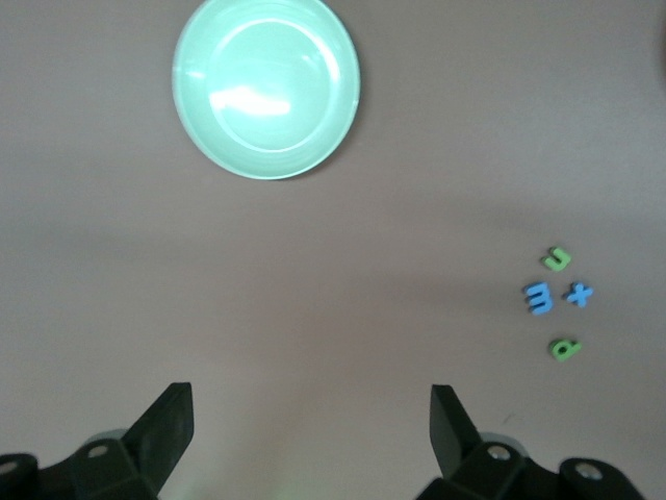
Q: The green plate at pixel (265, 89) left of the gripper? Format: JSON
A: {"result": true}
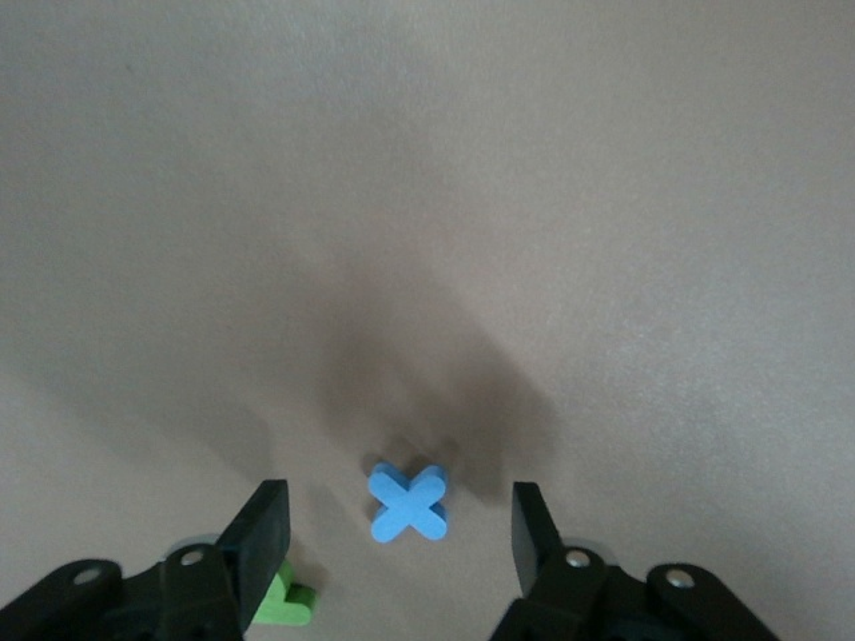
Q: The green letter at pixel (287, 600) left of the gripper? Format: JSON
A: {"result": true}
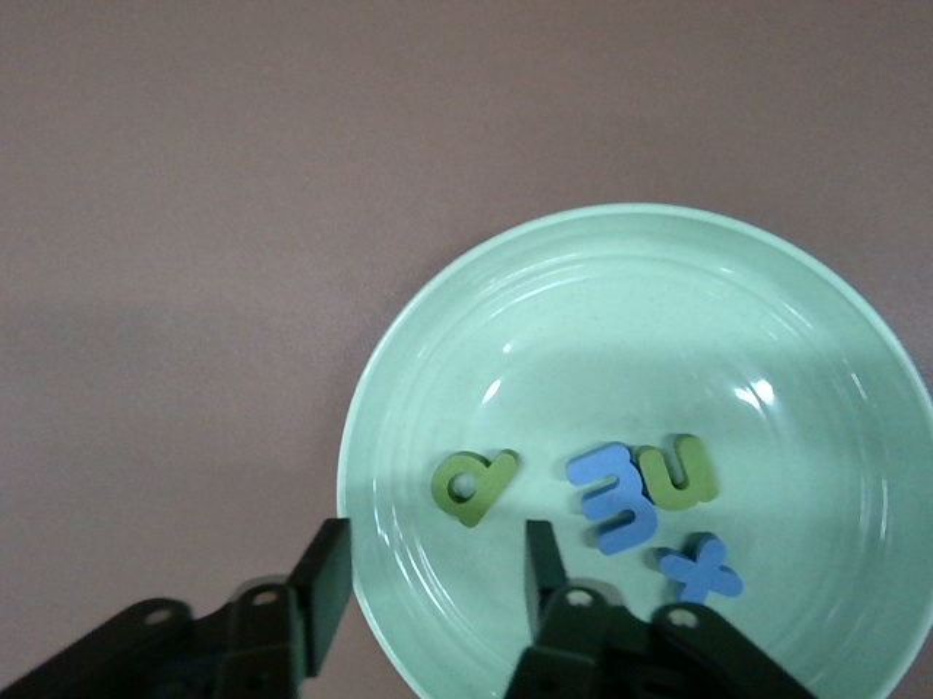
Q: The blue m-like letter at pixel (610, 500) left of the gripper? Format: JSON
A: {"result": false}
